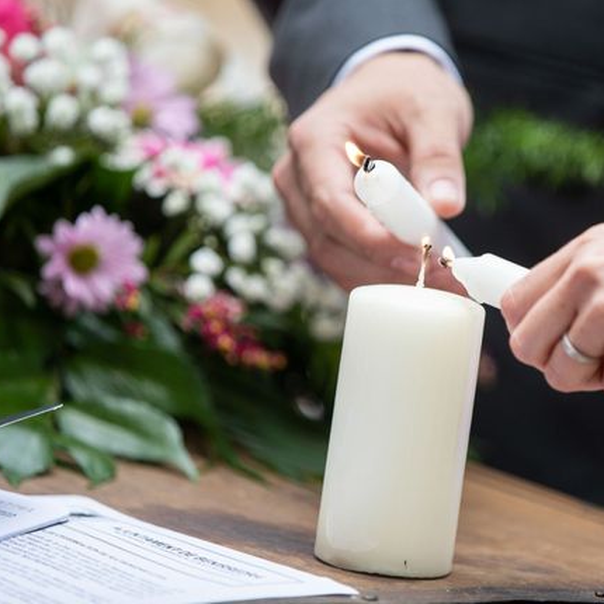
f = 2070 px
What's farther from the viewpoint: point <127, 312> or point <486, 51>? point <486, 51>
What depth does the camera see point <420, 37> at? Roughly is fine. 108 centimetres
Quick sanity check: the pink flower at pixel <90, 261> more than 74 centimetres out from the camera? yes
